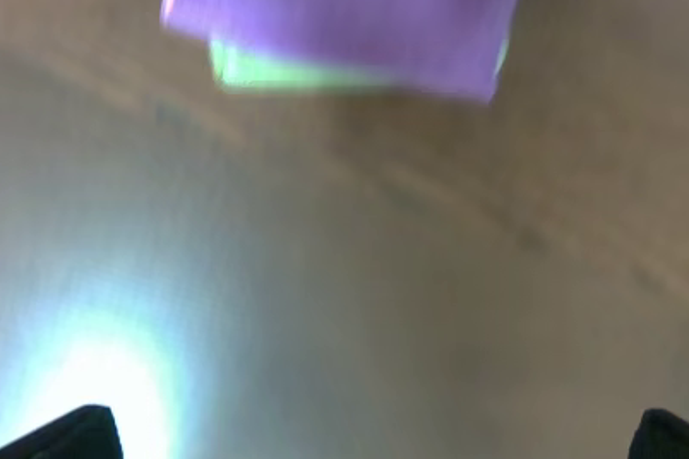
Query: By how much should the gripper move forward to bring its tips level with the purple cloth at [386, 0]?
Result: Looks like 0.209 m.
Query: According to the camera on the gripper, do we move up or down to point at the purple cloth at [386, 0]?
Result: Up, in its own frame.
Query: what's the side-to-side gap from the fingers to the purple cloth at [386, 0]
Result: Roughly 0.008 m right.
